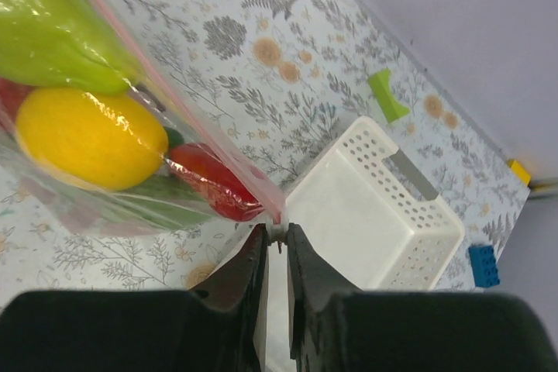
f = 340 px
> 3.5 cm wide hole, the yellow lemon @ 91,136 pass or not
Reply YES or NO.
NO
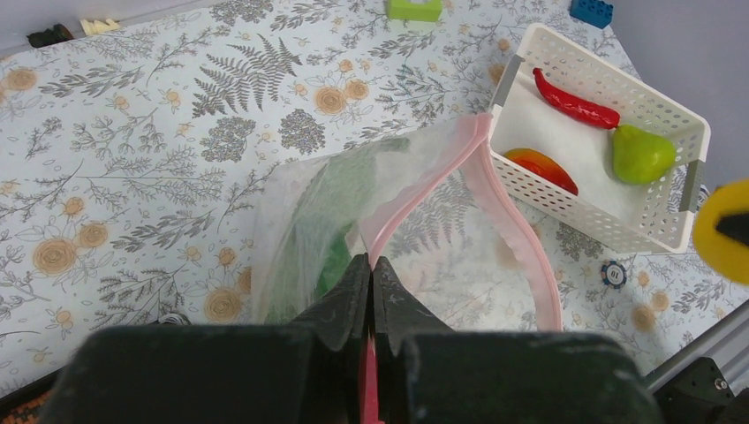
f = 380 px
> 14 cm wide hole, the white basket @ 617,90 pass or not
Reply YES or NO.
NO
